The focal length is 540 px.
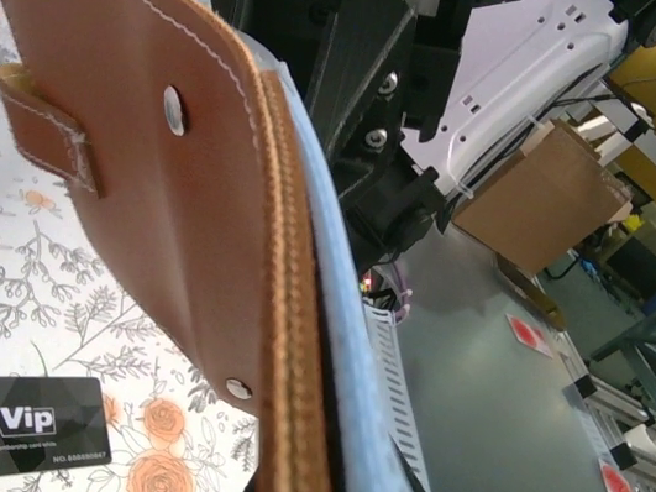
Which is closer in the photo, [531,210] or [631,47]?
[631,47]

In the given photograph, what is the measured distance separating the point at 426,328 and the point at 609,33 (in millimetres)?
345

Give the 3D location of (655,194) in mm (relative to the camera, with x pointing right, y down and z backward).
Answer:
(3211, -502, -5234)

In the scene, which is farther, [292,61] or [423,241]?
[423,241]

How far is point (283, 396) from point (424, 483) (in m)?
0.41

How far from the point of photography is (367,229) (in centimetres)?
50.1

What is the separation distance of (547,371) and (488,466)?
304mm

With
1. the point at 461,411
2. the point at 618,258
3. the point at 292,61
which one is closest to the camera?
the point at 292,61

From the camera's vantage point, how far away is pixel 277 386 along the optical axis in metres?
0.06

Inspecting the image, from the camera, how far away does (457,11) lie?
0.16 metres

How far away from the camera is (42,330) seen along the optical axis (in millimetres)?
313

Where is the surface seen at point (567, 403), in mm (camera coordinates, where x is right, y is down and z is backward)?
(329, 216, -727)

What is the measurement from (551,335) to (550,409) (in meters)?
0.21

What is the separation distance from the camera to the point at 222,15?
143mm

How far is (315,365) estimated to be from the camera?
0.07 m

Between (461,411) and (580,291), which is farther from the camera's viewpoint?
(580,291)

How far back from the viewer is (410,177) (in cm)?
47.8

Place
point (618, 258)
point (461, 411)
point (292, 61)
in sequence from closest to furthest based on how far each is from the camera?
point (292, 61), point (461, 411), point (618, 258)

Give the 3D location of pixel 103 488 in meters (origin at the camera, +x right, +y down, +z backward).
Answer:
(-0.118, 0.127, -0.274)

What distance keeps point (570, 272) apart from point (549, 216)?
409.6 cm

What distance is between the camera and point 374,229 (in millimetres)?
496

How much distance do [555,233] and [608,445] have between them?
1.234ft

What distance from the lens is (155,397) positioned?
33.1 cm
